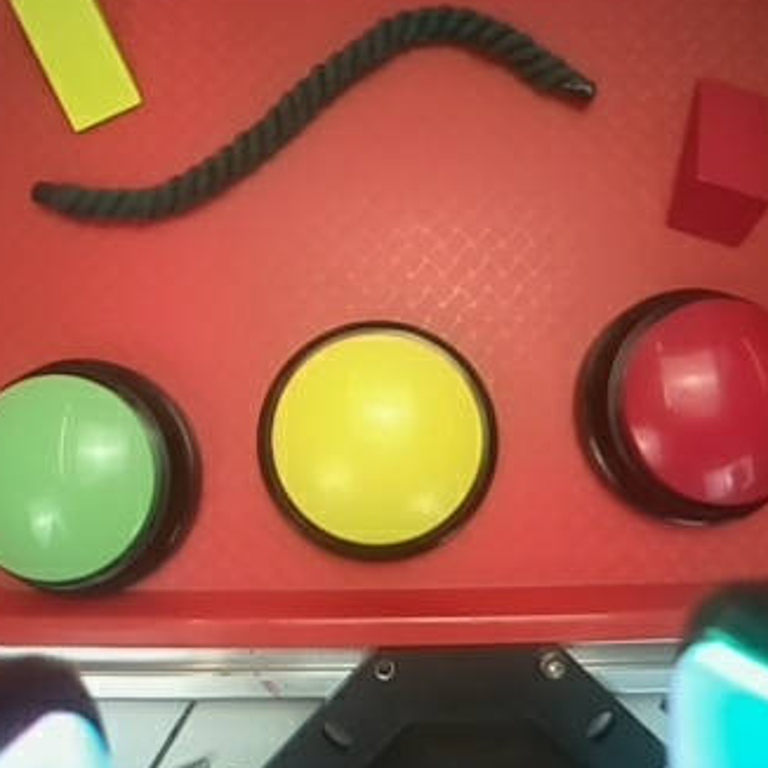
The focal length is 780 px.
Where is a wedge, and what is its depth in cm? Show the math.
Pixel: (71, 41)
Opposite edges: (39, 60), (106, 27)
Apparent size = √((106 − 39)² + (60 − 27)²) = 75 px
True size ≈ 2.9 cm
Depth = focal length × true size / apparent size = 780 × 2.9 / 75 = 30.2 cm
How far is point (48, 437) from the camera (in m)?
0.254
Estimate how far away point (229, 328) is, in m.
0.294
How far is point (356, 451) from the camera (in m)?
0.257
